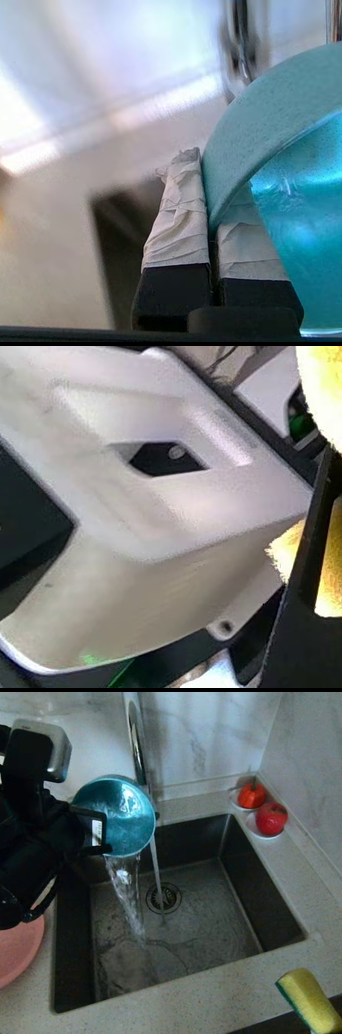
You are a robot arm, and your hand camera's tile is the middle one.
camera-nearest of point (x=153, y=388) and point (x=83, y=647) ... point (x=83, y=647)
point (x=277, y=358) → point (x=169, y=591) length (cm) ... 89
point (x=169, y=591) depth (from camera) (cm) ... 24
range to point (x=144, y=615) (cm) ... 24
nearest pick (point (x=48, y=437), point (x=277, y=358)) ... point (x=48, y=437)
